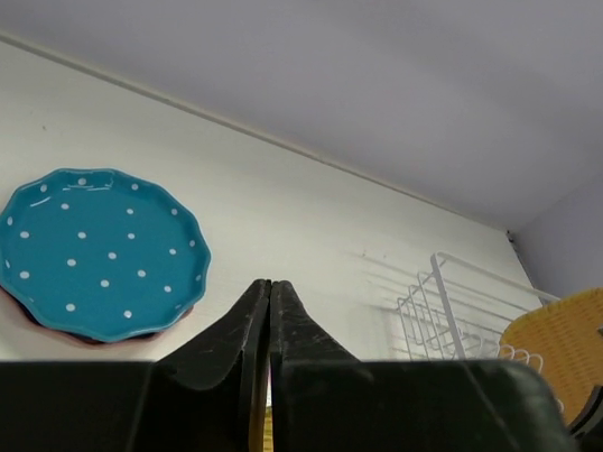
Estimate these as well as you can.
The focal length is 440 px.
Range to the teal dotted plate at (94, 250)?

16.0 inches

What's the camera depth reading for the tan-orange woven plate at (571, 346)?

22.1 inches

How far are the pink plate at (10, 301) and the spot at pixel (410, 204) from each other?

27.0 inches

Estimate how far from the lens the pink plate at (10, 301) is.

14.3 inches

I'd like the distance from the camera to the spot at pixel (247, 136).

28.3 inches

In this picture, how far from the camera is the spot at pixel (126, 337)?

14.4 inches

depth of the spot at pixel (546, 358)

22.8 inches

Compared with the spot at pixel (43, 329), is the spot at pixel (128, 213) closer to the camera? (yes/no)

No

